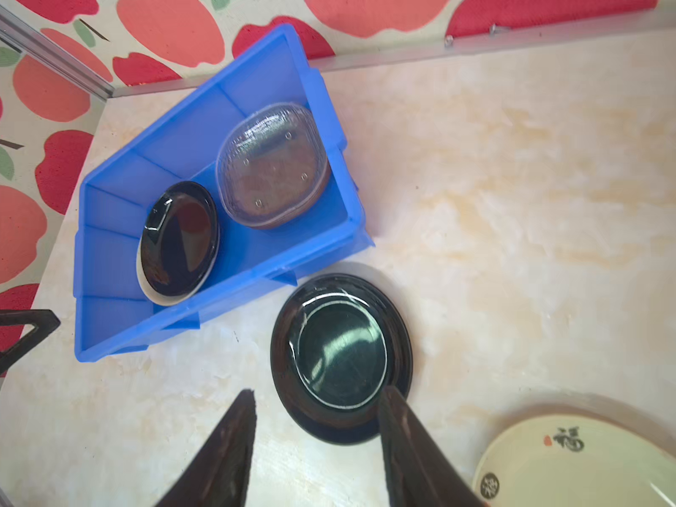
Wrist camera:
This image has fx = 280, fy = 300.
**Question:** What is the distance between the camera and the bin at pixel column 180, row 237? Measure in m.
**Answer:** 0.395 m

**Question:** What is the distance between the camera and the point at column 468, row 230? Measure in m.
**Answer:** 0.289 m

**Question:** What is the distance between the camera and the point at column 435, row 108? Measure in m.
**Answer:** 0.324 m

